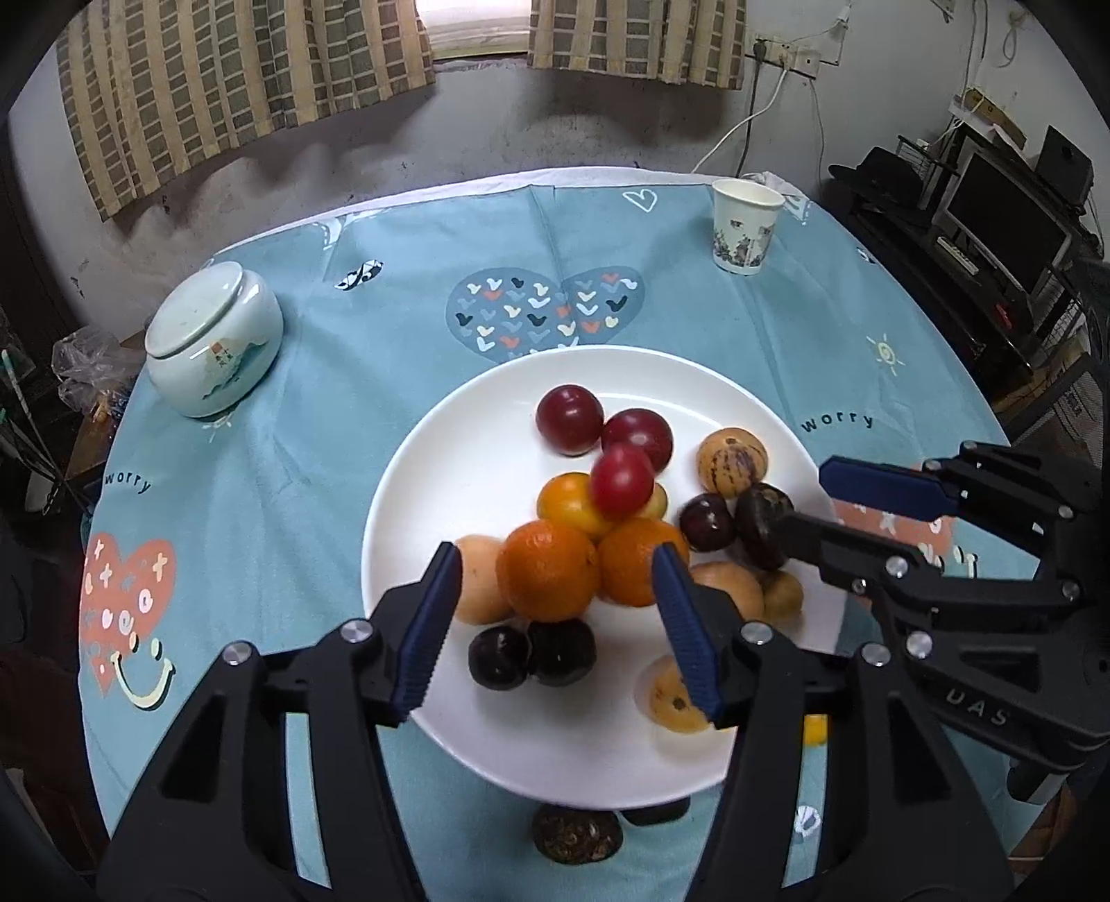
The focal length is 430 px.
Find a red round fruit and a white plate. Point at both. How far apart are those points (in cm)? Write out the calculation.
Red round fruit: at (642, 427), depth ≈ 22.1 cm
White plate: at (472, 467), depth ≈ 24.1 cm
Gap in the image plane ≈ 9.6 cm
Depth gap = 24.1 − 22.1 = 2.0 cm
Distance = √(gap in the image plane² + depth gap²) = √(9.6² + 2.0²) = 9.8 cm
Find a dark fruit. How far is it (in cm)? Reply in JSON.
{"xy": [564, 653], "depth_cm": 16.9}
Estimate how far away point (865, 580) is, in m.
0.09
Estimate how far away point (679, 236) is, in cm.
38.9
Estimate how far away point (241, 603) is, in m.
0.19
